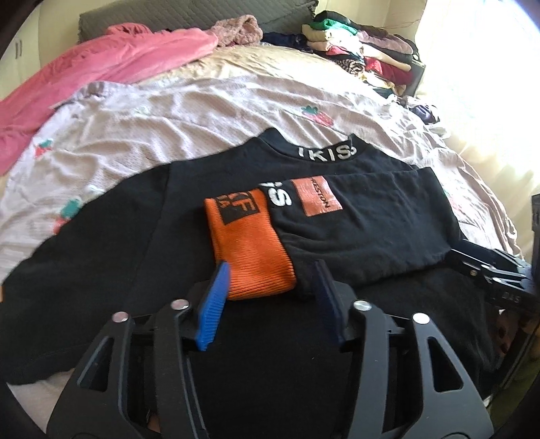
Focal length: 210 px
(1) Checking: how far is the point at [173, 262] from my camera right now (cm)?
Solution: About 13.5 cm
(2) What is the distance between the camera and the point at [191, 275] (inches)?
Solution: About 5.3 in
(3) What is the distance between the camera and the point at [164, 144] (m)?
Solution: About 0.225 m
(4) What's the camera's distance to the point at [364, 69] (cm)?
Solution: About 117.4 cm
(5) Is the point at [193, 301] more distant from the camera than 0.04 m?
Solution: Yes
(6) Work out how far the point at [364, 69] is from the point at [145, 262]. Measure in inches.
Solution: About 68.7 in
